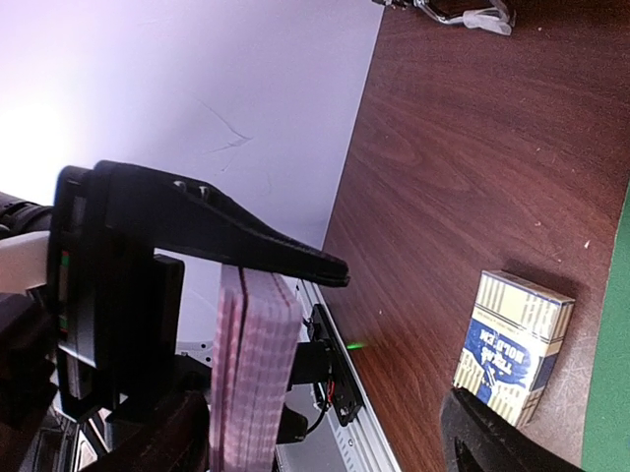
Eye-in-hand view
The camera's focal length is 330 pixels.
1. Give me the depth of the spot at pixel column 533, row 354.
approx. 15.9 cm
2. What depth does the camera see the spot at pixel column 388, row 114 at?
approx. 37.5 cm
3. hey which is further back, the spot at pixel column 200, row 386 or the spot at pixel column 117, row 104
the spot at pixel column 117, row 104
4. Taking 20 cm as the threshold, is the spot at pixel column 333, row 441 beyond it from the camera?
yes
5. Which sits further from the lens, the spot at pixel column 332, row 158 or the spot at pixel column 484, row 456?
the spot at pixel column 332, row 158
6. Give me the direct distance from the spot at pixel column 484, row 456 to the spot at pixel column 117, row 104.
approx. 54.5 cm
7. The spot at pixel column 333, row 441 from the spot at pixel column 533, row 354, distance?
approx. 39.3 cm
